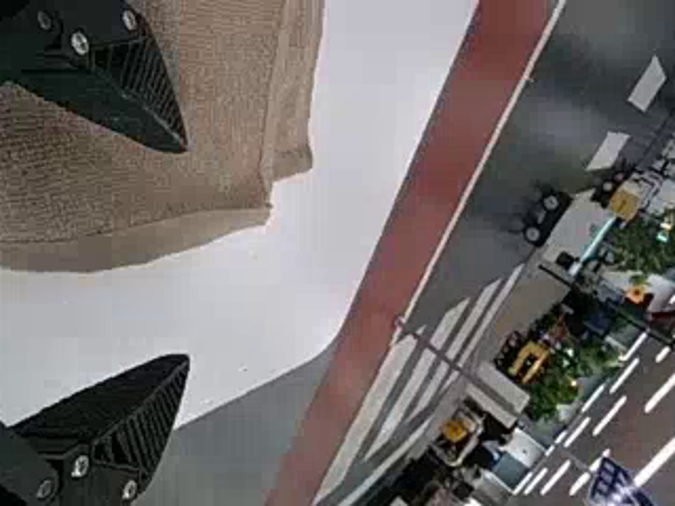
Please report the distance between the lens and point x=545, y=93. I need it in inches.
Approx. 120.4 in
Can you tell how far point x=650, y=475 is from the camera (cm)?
Approx. 531.5 cm
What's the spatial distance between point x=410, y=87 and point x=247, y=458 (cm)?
Approx. 274.0 cm
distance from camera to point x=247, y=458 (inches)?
Approx. 105.6 in
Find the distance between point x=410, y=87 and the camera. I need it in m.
Approx. 0.351 m
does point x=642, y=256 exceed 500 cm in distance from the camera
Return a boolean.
True
